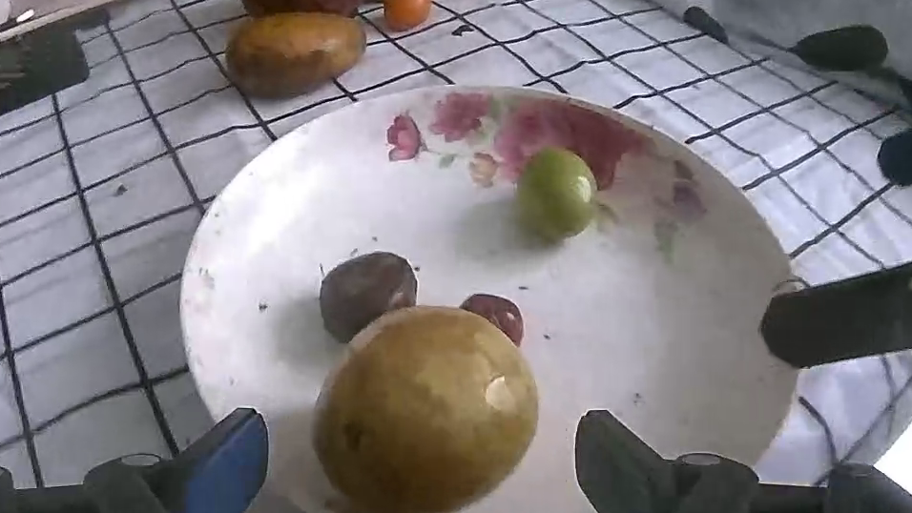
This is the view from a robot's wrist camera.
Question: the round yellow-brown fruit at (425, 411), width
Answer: 5.4 cm

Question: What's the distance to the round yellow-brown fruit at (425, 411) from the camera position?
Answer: 15.2 cm

